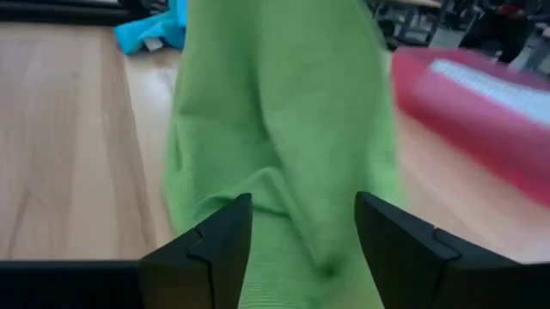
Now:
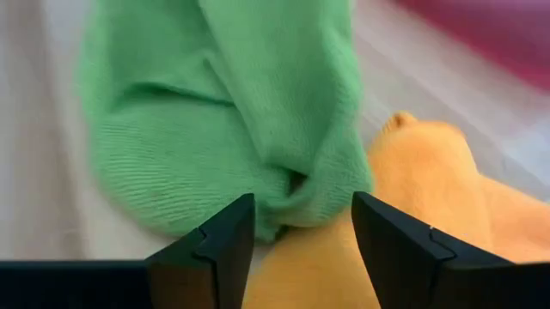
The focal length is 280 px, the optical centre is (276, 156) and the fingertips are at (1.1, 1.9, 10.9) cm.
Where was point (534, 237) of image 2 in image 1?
out of view
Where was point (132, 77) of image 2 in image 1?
[210, 190]
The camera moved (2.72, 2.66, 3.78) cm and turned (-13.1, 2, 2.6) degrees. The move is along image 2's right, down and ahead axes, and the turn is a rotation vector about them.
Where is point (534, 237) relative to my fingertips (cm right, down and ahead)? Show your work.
Match in image 1: out of view, so can't triangulate
Depth by eye ≈ 13.4 cm
Right of the camera ≈ 12.6 cm
Down from the camera ≈ 3.9 cm
From the fingertips = (right, down, depth) - fingertips = (12.6, 3.9, 13.4) - (1.1, 1.9, 10.9) = (11.5, 2.0, 2.5) cm
Would closing now pinch that exact spot? no
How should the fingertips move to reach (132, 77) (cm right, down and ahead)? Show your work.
Match in image 1: (210, 190)
Lens distortion: small
With the camera's turn undone = (210, 190) rotated by (13.1, -2, -2.6) degrees = (200, 129)
Parallax in x = 200 - 132 = 68 px
Pixels from centre = 200 - 276 = -76 px
Depth = (focal length * move right - pixels from centre * move ahead) / parallax = (280 * 2.72 - (-76) * 3.78) / 68 = (761.6 - (-287.28)) / 68 = 1048.88 / 68 = 15.4 cm
Right of the camera = (x - centre x) * depth / focal length = (132 - 276) * 15.4 / 280 = -7.9 cm
Down from the camera = (y - centre y) * depth / focal length = (77 - 156) * 15.4 / 280 = -4.3 cm
From the fingertips = (right, down, depth) - fingertips = (-7.9, -4.3, 15.4) - (1.1, 1.9, 10.9) = (-9.0, -6.2, 4.5) cm
Would closing now pinch that exact spot? no
